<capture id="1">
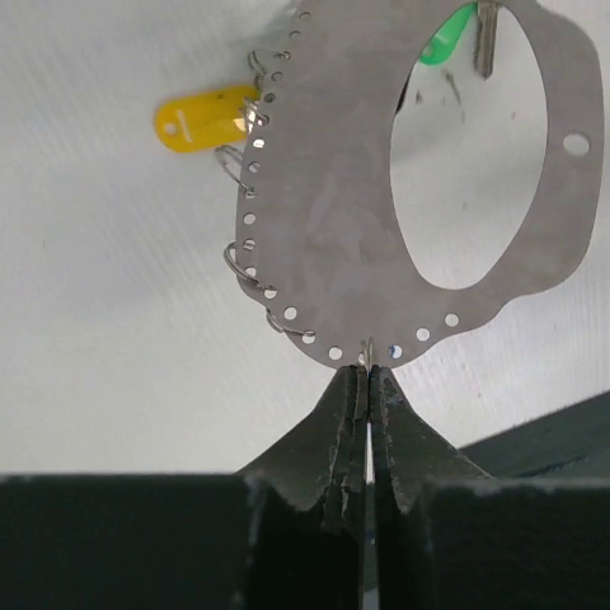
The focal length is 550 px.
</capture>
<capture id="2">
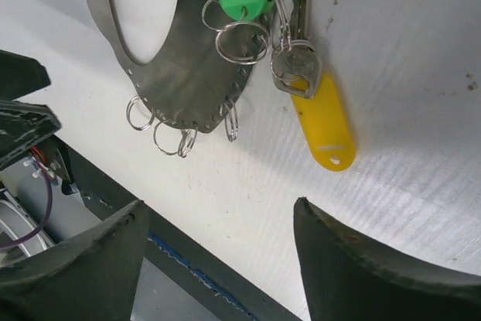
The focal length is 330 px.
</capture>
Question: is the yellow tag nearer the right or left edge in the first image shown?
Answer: left

